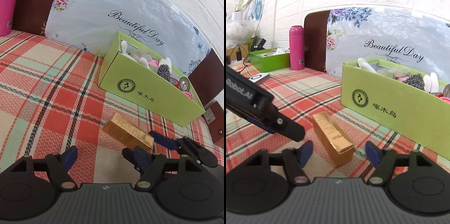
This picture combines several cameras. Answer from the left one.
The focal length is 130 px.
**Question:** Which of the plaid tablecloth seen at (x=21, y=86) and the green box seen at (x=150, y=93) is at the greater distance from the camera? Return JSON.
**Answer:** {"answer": "green box"}

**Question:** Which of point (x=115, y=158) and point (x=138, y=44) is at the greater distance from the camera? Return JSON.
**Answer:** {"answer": "point (x=138, y=44)"}

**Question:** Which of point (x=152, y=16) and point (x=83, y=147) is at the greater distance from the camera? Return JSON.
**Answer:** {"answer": "point (x=152, y=16)"}

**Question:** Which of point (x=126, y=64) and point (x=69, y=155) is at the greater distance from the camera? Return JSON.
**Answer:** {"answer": "point (x=126, y=64)"}

